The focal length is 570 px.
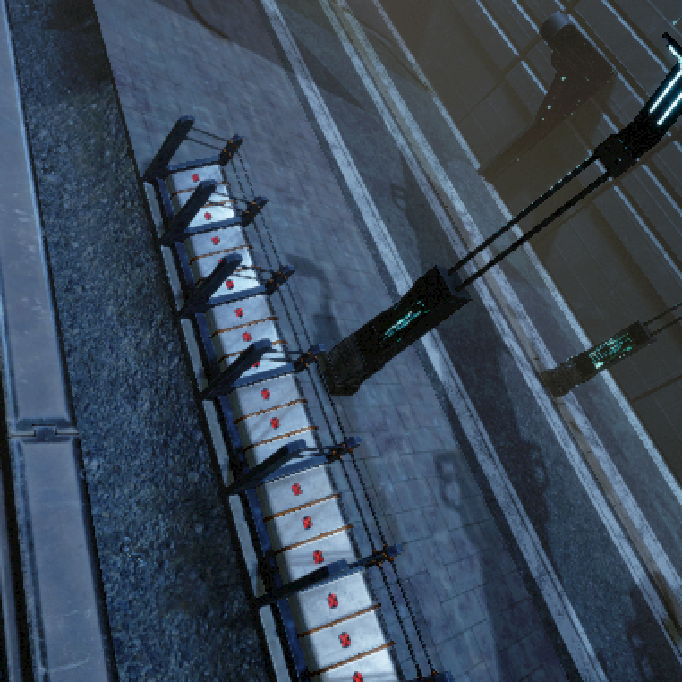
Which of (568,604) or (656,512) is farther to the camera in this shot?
(656,512)

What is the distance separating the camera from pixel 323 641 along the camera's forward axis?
5.74 metres

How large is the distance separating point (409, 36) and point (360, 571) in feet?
78.4

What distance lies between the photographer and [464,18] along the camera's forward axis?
22.2 m

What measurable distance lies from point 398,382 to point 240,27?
32.2ft

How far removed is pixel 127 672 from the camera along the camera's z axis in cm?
564

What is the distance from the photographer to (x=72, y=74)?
9582 millimetres

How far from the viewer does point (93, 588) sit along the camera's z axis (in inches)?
208

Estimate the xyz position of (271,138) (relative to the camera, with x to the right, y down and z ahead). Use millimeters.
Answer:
(-1457, -4159, 11732)

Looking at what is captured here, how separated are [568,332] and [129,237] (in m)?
13.6

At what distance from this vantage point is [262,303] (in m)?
7.49

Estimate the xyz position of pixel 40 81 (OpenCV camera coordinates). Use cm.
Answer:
(-506, -435, 939)

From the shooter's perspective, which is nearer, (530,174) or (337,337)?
(337,337)

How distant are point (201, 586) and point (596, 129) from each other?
1816 cm

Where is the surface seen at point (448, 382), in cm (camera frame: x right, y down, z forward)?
(203, 79, 1105)

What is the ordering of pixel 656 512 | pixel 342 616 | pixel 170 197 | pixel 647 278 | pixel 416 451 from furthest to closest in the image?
pixel 647 278 → pixel 656 512 → pixel 416 451 → pixel 170 197 → pixel 342 616

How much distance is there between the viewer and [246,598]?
5.99 meters

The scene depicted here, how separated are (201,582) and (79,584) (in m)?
1.34

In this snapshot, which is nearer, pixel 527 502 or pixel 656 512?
pixel 527 502

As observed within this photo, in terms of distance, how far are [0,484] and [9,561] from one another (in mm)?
784

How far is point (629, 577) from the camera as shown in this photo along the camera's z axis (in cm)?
1154

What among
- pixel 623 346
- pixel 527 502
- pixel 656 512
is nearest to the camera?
pixel 527 502

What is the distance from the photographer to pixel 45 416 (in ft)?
19.2
